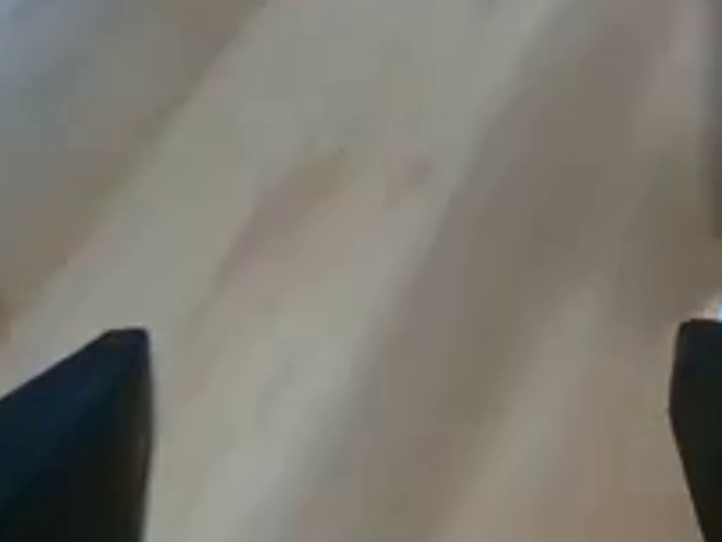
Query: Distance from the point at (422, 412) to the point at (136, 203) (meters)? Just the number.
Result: 0.108
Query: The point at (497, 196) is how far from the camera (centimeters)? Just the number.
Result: 29.7
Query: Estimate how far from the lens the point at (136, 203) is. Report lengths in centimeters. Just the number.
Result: 32.0
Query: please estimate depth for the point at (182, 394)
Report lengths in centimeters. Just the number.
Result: 27.9
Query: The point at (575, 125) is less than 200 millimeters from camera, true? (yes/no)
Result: No.
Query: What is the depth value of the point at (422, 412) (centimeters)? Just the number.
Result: 26.5
